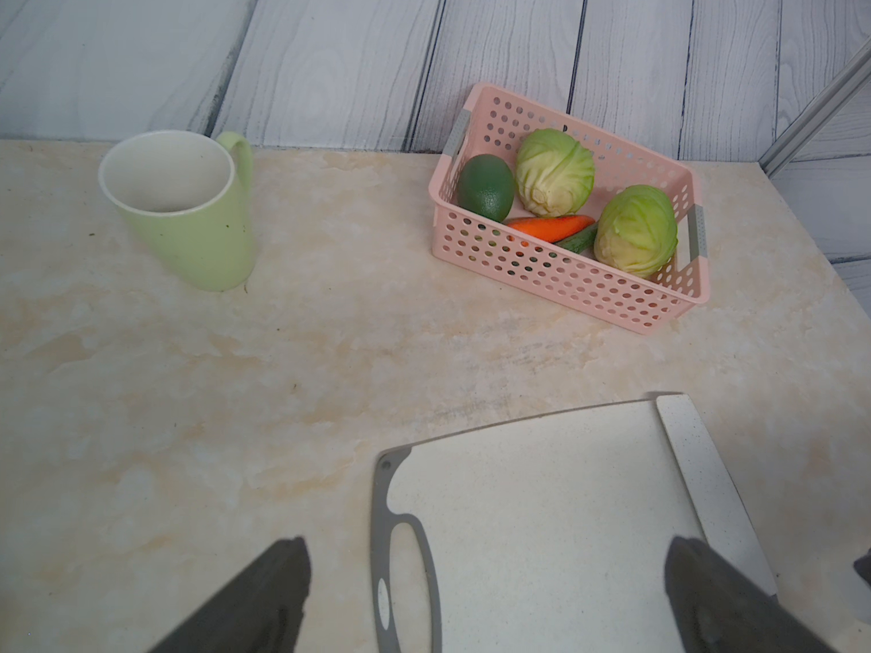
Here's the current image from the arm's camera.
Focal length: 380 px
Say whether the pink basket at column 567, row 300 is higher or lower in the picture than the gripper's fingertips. The pink basket at column 567, row 300 is higher in the picture.
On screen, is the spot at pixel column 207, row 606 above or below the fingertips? In the picture, the spot at pixel column 207, row 606 is below the fingertips.
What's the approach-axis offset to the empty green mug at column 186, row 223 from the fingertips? About 20.5 centimeters, forward only.
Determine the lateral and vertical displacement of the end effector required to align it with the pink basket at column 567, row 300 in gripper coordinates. Move 10.2 centimeters to the right and 7.7 centimeters down.
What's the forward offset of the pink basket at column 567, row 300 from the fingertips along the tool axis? I'd say 31.9 centimeters.
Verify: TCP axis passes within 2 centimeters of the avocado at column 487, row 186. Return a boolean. False
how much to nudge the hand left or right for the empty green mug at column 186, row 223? Something like 19.9 centimeters to the left.
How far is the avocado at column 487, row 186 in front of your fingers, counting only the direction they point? Close to 35.7 centimeters.
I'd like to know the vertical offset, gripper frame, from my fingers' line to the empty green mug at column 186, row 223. The empty green mug at column 186, row 223 is 2.7 centimeters up.
